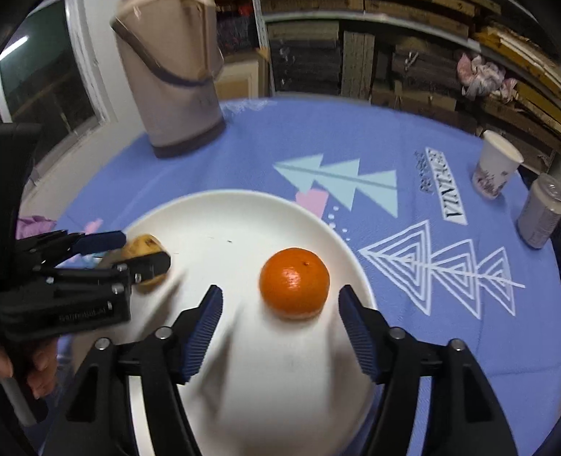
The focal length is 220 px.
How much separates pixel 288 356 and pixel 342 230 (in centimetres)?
12.8

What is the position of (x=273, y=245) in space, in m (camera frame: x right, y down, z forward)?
(-0.006, 0.015, 0.193)

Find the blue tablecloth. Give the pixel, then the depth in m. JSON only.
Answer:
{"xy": [246, 154], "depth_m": 0.320}

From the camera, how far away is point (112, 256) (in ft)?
0.577

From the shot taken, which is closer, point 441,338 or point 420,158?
point 441,338

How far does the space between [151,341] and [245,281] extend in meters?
0.114

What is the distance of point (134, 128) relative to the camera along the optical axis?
1076 mm

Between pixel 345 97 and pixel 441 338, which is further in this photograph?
pixel 345 97

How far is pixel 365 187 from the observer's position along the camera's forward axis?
0.819ft

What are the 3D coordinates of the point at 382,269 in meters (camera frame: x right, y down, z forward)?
(0.090, 0.036, 0.179)

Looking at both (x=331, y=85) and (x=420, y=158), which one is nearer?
(x=420, y=158)

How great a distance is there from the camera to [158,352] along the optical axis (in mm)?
60

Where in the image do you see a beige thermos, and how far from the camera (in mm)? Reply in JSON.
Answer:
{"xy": [174, 85], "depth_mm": 262}

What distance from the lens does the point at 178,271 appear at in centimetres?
18.9

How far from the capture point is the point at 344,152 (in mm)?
301

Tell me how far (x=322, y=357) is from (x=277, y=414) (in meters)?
0.051

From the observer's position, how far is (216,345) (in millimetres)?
145

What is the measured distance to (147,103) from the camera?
0.279m

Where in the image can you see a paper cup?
(495, 169)

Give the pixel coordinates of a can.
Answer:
(542, 212)

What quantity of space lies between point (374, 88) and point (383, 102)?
10.5 cm
